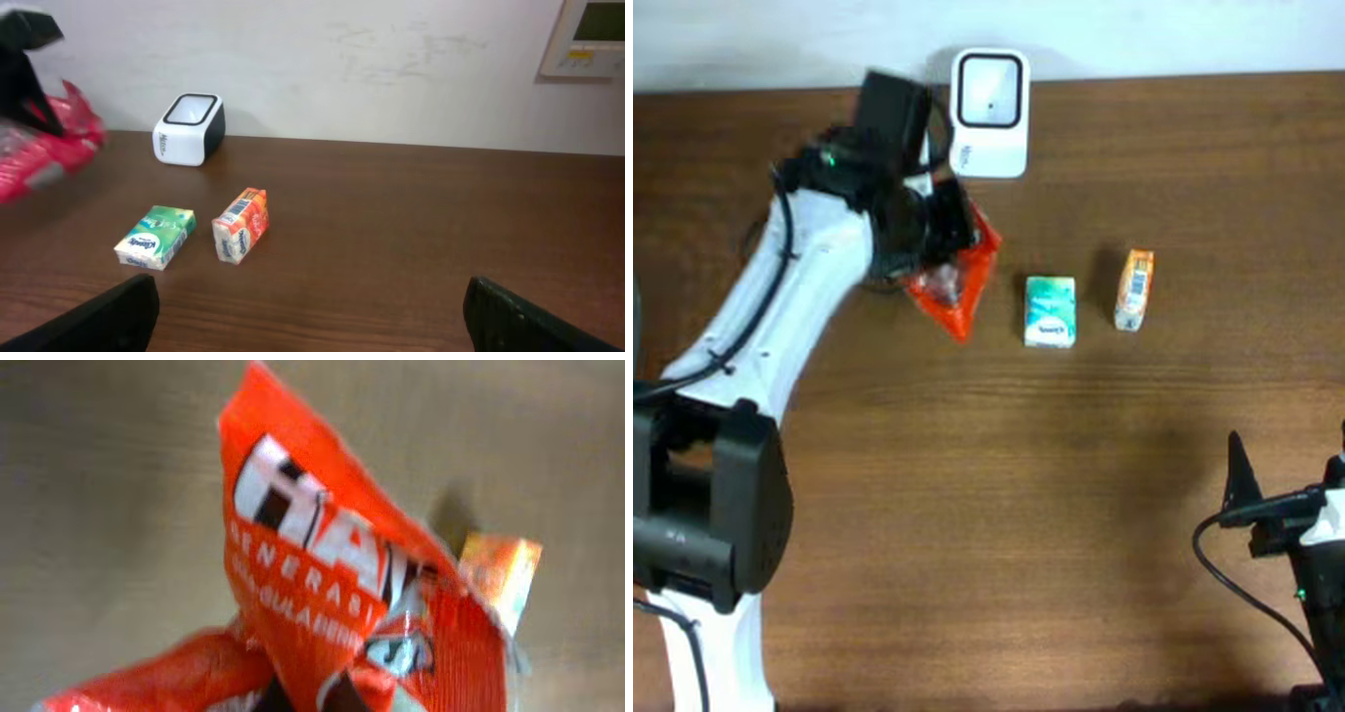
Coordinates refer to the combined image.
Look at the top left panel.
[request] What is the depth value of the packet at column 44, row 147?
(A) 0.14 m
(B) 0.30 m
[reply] (B) 0.30 m
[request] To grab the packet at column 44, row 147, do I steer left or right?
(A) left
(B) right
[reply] (A) left
